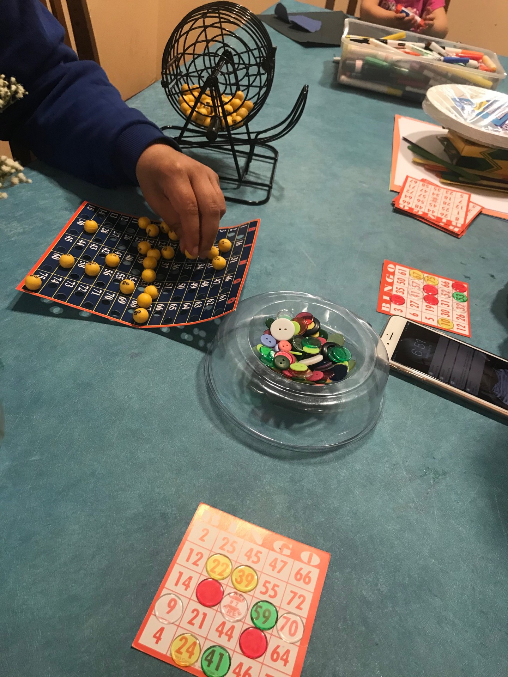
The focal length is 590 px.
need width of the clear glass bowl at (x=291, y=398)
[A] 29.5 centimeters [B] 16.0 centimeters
[B] 16.0 centimeters
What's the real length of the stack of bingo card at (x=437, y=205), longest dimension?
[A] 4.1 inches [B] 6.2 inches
[A] 4.1 inches
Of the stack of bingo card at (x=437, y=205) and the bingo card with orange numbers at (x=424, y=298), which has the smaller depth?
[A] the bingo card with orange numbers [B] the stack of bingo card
[A] the bingo card with orange numbers
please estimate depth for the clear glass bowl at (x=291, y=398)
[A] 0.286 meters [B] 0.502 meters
[B] 0.502 meters
